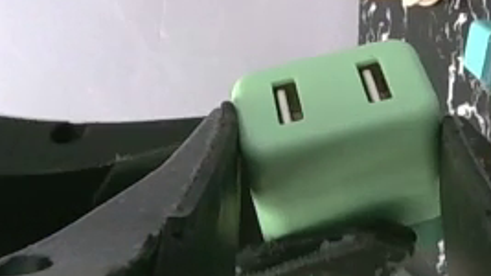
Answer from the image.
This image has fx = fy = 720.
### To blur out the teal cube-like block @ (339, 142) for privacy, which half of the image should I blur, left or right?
Right

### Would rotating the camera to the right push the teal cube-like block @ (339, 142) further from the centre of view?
No

